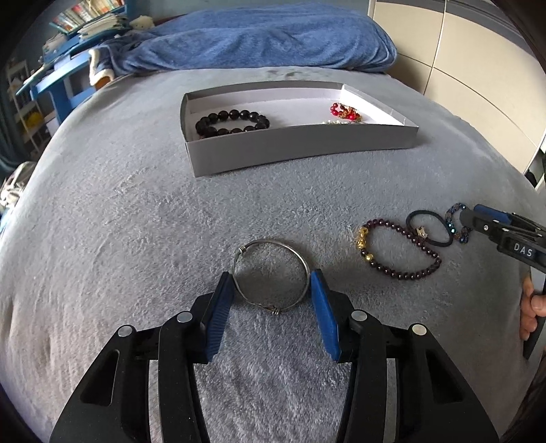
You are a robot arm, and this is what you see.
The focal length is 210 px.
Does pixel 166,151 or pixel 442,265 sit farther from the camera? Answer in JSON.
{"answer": "pixel 166,151"}
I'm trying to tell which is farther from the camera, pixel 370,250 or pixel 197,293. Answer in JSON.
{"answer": "pixel 370,250"}
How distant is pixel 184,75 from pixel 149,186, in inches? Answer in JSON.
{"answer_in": 22.9}
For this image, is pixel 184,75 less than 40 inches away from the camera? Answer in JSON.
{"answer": true}
